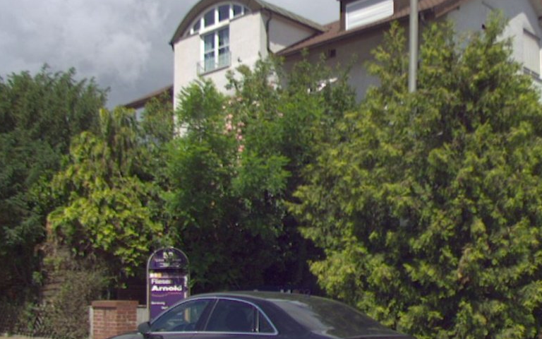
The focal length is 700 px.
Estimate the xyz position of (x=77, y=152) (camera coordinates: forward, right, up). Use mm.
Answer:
(17889, -4678, 358)

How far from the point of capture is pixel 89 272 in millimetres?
16740

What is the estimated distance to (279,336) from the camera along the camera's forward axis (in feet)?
20.9

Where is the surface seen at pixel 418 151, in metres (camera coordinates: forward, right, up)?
(9.33, 1.97, 0.24)

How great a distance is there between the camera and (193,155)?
15190mm

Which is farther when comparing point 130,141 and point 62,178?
point 62,178

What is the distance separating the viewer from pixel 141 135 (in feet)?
62.1

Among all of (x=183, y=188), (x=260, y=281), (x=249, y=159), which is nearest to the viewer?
(x=183, y=188)

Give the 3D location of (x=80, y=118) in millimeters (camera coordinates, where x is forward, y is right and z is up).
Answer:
(19295, -4939, 1252)

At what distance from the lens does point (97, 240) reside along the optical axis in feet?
53.6

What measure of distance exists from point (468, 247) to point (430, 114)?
1.72 meters

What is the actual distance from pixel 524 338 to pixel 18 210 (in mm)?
13456

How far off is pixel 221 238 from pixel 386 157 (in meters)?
7.92

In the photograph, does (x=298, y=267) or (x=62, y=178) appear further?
(x=298, y=267)

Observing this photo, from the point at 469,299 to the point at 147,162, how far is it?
417 inches

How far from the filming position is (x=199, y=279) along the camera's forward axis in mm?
17757

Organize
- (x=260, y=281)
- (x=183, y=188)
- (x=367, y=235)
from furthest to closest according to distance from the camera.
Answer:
1. (x=260, y=281)
2. (x=183, y=188)
3. (x=367, y=235)

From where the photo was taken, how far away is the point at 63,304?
16887 mm

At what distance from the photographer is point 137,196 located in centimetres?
1728

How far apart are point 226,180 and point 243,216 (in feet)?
3.09

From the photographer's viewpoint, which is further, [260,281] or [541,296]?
[260,281]

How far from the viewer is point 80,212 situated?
55.6ft

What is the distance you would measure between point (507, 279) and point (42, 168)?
43.3ft
